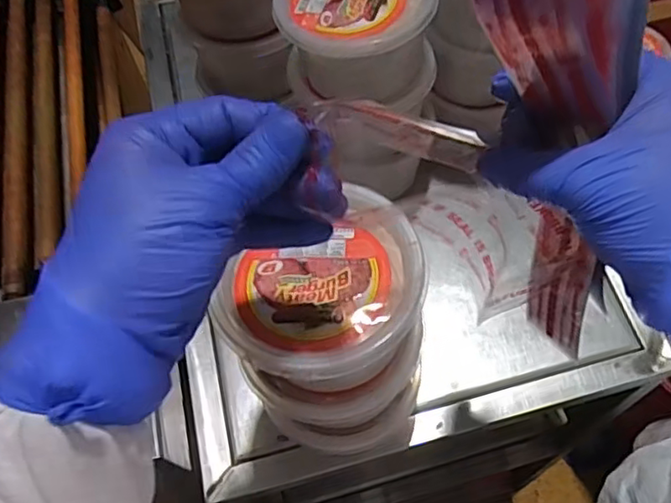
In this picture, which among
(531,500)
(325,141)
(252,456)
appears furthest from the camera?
(531,500)

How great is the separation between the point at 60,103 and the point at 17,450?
0.50 meters

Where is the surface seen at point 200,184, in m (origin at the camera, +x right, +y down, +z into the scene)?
(-0.046, -0.023, 0.220)

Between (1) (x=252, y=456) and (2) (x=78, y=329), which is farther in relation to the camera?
(1) (x=252, y=456)

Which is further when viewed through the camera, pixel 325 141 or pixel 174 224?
pixel 325 141

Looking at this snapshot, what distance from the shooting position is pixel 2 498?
19.9 cm

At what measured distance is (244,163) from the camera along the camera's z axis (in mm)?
233

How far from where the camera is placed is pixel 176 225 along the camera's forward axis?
21.3 centimetres

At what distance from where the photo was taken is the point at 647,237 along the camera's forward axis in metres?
0.22

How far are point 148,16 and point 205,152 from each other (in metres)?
0.63

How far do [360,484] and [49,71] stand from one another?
1.949 ft

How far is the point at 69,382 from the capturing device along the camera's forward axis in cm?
19.9

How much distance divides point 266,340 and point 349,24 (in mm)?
254

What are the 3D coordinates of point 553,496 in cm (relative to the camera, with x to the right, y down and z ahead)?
(46.4, 52.1, 125.0)

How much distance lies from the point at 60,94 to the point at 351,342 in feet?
1.48

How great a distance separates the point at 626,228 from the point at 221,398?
0.40m

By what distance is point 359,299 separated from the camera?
340 millimetres

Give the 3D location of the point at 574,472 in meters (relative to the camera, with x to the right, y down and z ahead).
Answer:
(0.512, 0.474, 1.259)

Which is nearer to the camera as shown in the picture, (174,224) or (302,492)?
(174,224)

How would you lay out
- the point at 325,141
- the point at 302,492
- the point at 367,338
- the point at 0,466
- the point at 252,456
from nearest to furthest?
the point at 0,466 → the point at 325,141 → the point at 367,338 → the point at 252,456 → the point at 302,492

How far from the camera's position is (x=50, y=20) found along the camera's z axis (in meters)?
0.67

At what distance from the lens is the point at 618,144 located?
0.734ft

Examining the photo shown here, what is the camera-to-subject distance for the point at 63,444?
0.21m
